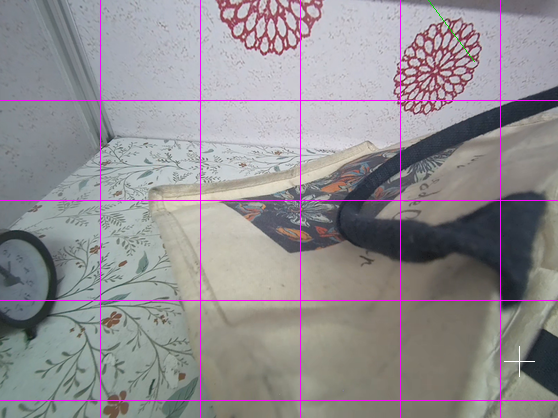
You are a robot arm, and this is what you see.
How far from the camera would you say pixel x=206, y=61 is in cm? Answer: 47.3 centimeters.
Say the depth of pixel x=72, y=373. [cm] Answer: 20.7 centimeters.
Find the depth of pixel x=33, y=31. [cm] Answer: 39.5 centimeters.
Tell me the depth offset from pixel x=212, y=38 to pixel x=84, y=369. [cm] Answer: -24.0 centimeters.
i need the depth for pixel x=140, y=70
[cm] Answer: 48.2 centimeters.
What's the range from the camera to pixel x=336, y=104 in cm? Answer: 52.5 centimeters.
